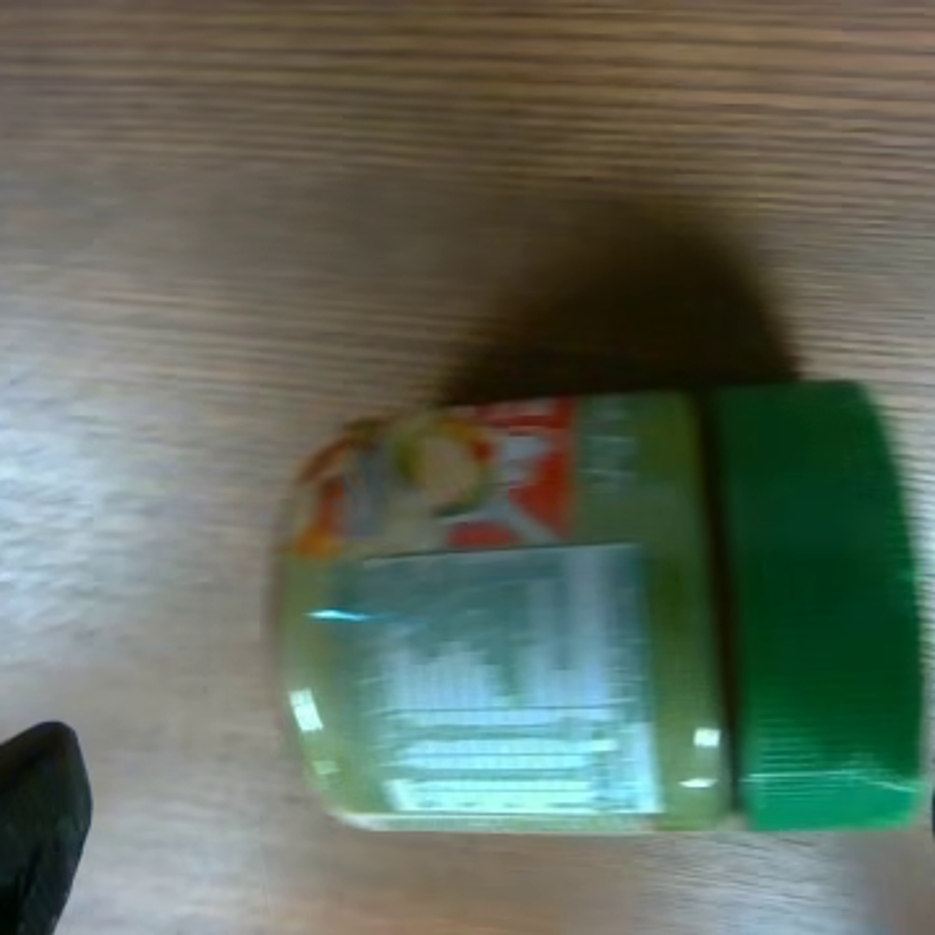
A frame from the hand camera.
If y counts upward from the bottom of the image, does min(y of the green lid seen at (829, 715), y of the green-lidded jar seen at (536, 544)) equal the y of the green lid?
yes
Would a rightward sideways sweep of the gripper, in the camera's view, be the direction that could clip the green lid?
yes
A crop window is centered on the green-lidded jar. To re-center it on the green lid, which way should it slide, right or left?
right
